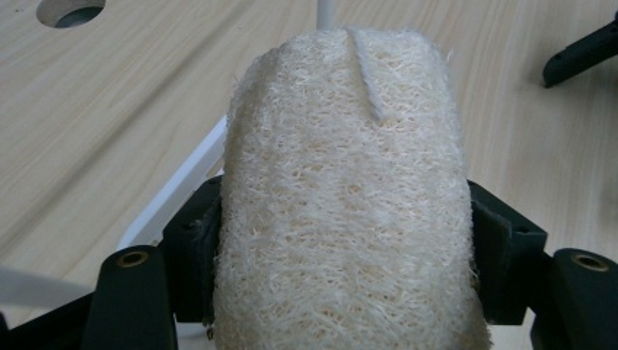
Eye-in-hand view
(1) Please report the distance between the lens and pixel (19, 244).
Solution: 6.4in
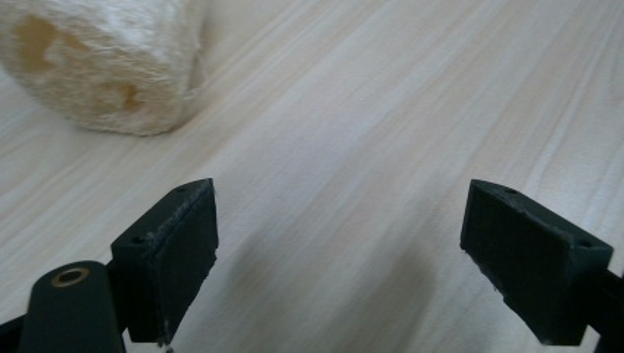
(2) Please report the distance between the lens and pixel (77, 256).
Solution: 4.6in
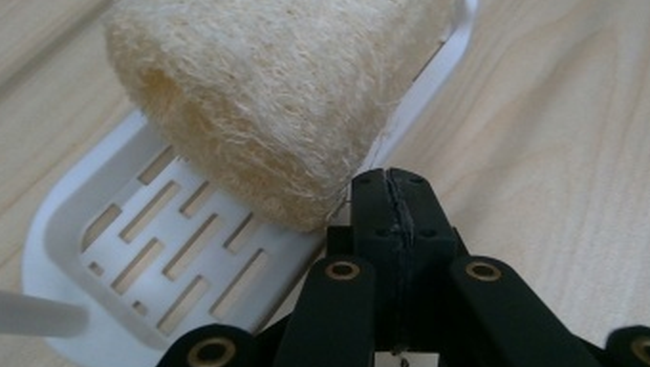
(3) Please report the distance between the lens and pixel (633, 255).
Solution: 4.6in
